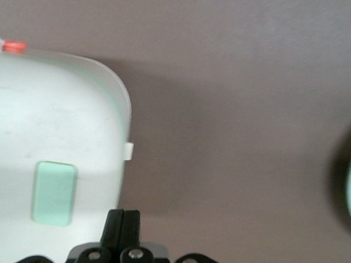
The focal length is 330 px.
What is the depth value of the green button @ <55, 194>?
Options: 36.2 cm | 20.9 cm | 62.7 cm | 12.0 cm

20.9 cm

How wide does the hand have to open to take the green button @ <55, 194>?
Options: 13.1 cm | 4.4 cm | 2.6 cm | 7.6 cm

2.6 cm

